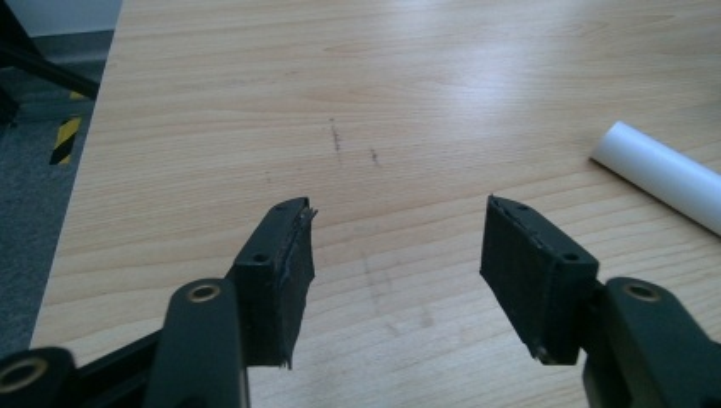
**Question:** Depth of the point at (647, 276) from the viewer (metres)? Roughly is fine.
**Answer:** 0.18

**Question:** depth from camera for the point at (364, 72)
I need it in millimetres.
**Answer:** 272

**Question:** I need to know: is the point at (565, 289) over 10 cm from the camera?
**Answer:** nope

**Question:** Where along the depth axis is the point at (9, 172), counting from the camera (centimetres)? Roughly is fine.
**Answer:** 104

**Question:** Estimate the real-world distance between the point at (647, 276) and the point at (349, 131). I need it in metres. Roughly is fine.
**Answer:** 0.18

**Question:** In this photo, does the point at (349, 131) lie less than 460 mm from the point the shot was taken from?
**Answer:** yep

